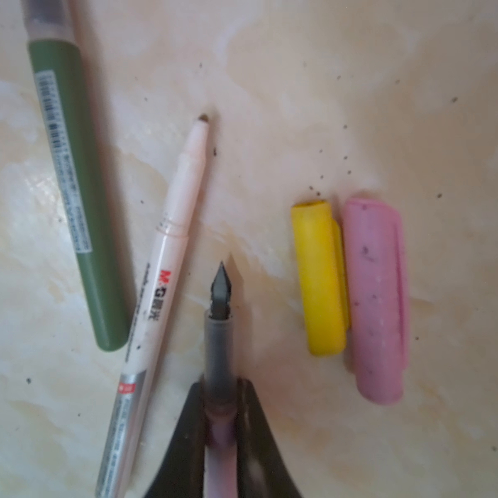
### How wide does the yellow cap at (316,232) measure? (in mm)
Approx. 14 millimeters

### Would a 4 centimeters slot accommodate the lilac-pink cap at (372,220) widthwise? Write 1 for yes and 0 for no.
1

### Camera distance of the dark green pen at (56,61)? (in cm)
Approx. 6.7 centimeters

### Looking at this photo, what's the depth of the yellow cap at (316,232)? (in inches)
Approx. 2.9 inches

